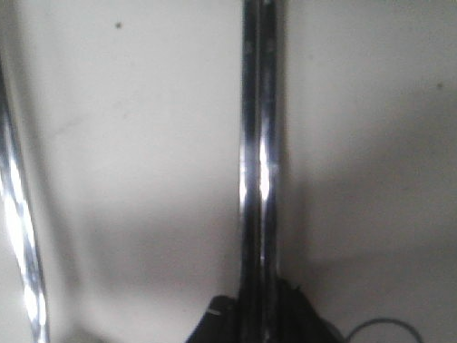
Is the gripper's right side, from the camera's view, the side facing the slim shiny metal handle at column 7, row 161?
no
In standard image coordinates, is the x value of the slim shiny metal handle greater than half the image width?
no
